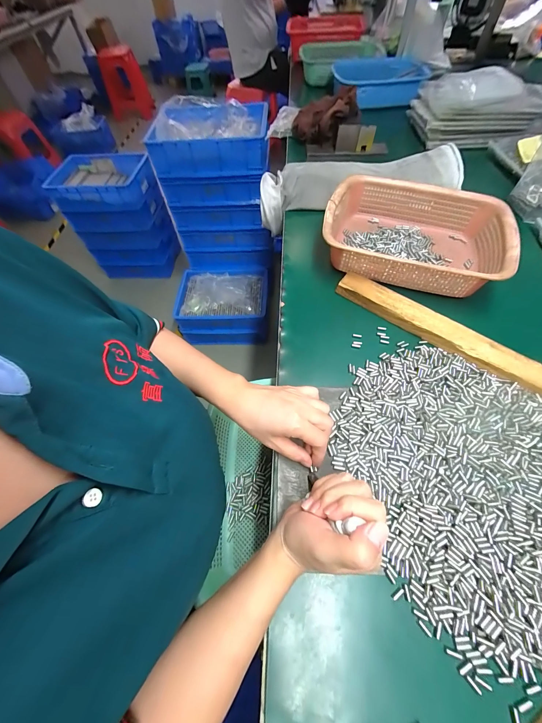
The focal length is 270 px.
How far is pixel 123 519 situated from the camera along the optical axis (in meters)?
0.182

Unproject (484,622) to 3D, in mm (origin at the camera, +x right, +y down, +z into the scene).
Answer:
(195, 239, 248)

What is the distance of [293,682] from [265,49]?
257.5 centimetres

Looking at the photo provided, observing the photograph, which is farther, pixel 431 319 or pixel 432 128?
pixel 432 128

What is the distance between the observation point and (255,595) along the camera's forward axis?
0.228m

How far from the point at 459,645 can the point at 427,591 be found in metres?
0.042

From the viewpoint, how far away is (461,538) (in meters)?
0.281

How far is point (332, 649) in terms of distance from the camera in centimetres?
24.8

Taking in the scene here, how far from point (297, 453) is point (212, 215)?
1072mm

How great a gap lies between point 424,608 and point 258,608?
16.3 centimetres

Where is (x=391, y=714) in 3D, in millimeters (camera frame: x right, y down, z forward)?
(100, 292, 225)

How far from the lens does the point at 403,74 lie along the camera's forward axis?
805mm

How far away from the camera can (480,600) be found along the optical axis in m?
0.255

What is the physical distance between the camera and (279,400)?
1.017 feet

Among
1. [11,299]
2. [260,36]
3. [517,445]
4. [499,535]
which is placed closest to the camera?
[11,299]

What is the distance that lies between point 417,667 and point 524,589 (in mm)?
126

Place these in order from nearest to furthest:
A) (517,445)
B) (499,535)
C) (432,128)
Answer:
(499,535) → (517,445) → (432,128)

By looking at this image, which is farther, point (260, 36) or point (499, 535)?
point (260, 36)

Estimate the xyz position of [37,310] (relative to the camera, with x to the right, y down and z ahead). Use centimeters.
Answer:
(-17.0, -3.7, 19.8)

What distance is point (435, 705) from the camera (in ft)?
0.743

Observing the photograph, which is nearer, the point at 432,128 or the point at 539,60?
the point at 432,128

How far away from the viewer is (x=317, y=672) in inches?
9.50

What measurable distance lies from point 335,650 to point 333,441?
189 mm
